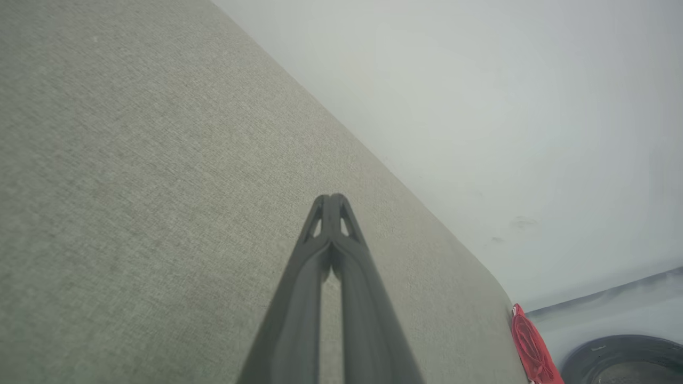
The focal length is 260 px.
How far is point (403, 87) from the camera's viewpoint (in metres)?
0.605

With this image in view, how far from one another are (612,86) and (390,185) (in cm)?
57.0

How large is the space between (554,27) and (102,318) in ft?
2.480

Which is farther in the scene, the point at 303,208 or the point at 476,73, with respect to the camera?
the point at 476,73

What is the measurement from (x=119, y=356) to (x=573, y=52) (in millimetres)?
790

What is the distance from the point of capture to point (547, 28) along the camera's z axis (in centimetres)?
49.5

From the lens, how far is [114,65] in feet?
0.626

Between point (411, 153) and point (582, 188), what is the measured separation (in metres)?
0.483

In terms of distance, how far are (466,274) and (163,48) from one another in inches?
20.03

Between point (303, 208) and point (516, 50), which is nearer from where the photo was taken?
point (303, 208)

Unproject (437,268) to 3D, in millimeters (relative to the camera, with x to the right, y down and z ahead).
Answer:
(137, 121, 370)

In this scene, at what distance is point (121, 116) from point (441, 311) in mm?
373

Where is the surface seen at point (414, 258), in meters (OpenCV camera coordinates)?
(0.095, 0.098, 0.338)

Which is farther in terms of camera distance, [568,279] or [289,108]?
[568,279]

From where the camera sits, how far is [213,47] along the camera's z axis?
291 mm

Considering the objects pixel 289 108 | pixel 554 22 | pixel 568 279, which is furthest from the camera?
pixel 568 279

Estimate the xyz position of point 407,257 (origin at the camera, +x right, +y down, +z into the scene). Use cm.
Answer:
(8.5, 9.4, 33.1)

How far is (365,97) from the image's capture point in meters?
0.633

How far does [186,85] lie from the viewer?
23.0cm

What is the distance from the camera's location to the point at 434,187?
76.3 centimetres

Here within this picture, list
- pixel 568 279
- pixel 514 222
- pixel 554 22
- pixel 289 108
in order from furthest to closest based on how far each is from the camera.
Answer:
pixel 568 279 → pixel 514 222 → pixel 554 22 → pixel 289 108

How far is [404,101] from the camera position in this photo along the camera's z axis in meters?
0.625

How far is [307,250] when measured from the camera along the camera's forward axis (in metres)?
0.078
